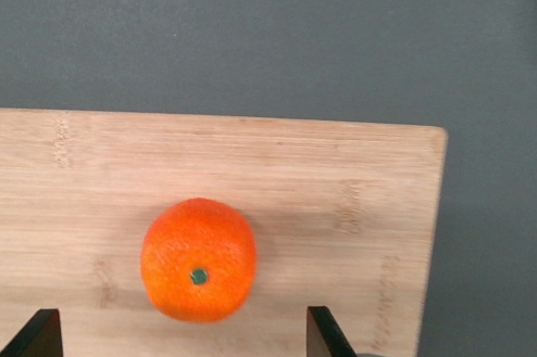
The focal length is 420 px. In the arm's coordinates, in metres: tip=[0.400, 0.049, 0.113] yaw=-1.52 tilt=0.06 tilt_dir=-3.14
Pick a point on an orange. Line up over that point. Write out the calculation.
Orange: pixel (200, 250)
Going straight down, the gripper lands at: (192, 281)
Offset right in the picture ≈ 0.005 m
Offset up in the picture ≈ 0.016 m
Picture right, in the arm's axes = (cos(yaw), sin(yaw)) = (cos(-1.52), sin(-1.52)) = (0.051, -0.999)
Picture up, in the arm's axes = (-sin(yaw), cos(yaw)) = (0.999, 0.051)
Move = offset right · picture right + offset up · picture up = 0.005 · (0.051, -0.999) + 0.016 · (0.999, 0.051) = (0.016, -0.004) m
Goal = tip + move = (0.400, 0.049) + (0.016, -0.004) = (0.416, 0.045) m
Length of the move = √(0.016² + (-0.004)²) = 0.016 m
Already lined up (within 0.02 m)? 0.016 < 0.02, so yes
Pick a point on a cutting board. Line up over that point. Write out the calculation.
Cutting board: pixel (42, 199)
Going straight down, the gripper lands at: (192, 281)
Offset right in the picture ≈ -0.097 m
Offset up in the picture ≈ 0.034 m
Picture right, in the arm's axes = (cos(yaw), sin(yaw)) = (cos(-1.52), sin(-1.52)) = (0.051, -0.999)
Picture up, in the arm's axes = (-sin(yaw), cos(yaw)) = (0.999, 0.051)
Move = offset right · picture right + offset up · picture up = -0.097 · (0.051, -0.999) + 0.034 · (0.999, 0.051) = (0.029, 0.099) m
Goal = tip + move = (0.400, 0.049) + (0.029, 0.099) = (0.429, 0.148) m
Length of the move = √(0.029² + 0.099²) = 0.103 m
Already lined up (within 0.02 m)? 0.103 ≥ 0.02, so no
